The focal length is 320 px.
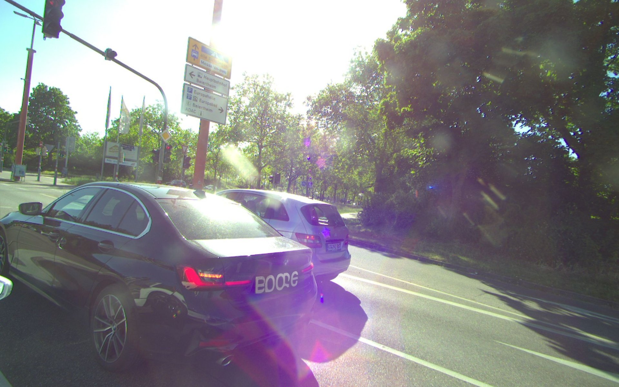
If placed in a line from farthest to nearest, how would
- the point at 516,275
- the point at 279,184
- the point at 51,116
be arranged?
the point at 51,116
the point at 279,184
the point at 516,275

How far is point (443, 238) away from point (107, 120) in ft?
113

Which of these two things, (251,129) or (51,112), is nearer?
(251,129)

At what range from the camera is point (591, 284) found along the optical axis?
9398 millimetres

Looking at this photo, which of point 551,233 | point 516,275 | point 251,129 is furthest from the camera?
point 251,129

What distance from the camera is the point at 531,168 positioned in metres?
15.1

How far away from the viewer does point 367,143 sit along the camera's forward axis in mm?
33396

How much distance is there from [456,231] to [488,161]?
3.69 metres

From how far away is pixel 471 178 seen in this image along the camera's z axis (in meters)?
15.9

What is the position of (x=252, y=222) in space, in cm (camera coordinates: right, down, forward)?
(-60, 20, 332)

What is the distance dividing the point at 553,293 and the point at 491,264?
259cm

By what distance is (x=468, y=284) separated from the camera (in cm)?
816

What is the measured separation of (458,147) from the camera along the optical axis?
11604 mm

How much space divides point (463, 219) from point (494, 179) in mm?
3437

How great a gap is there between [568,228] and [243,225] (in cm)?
1215

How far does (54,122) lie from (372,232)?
6403 centimetres

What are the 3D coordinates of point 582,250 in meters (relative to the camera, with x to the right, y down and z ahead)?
(9.03, 1.54, 10.58)

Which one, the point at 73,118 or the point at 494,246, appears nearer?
the point at 494,246

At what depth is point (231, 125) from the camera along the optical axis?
1422 inches

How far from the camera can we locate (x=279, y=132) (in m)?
32.9

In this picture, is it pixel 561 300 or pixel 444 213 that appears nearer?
pixel 561 300

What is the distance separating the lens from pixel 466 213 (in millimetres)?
14522

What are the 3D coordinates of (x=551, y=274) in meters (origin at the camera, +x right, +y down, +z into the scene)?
(7.67, 2.23, 10.14)
